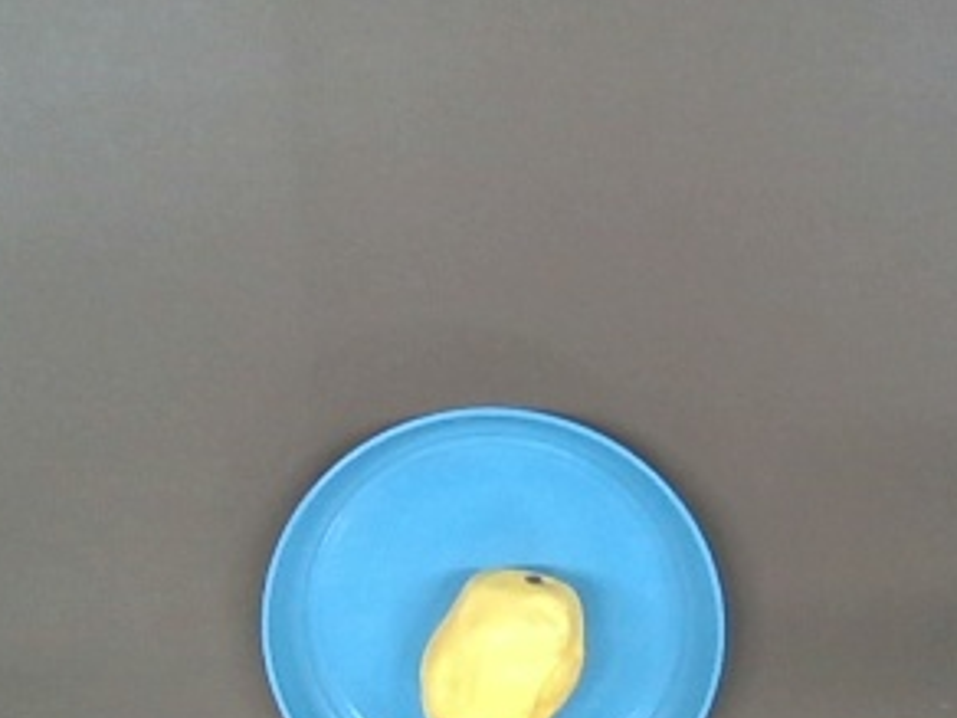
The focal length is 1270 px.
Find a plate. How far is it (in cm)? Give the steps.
Location: (467, 493)
Edge pixels: (263, 626), (725, 626)
Apparent span = 725 - 263 = 462 px
Physical span ~ 20.1 cm
Depth = focal length * physical span / apparent span = 1270 * 20.1 / 462 = 55.3 cm
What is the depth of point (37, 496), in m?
0.557
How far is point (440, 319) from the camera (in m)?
0.536
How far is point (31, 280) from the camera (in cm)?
53.7
